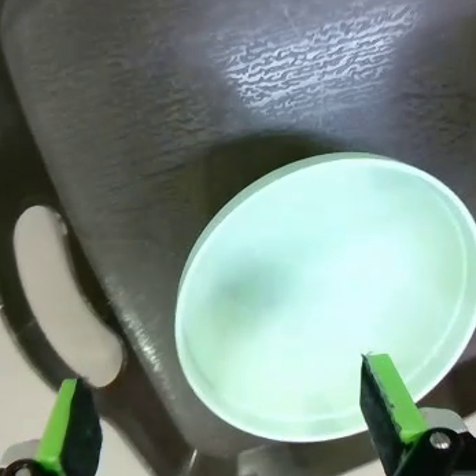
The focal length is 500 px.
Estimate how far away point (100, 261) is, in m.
0.198
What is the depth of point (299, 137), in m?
0.199
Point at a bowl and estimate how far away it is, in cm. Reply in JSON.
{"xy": [328, 295], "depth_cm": 20.6}
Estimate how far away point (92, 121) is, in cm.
18.0
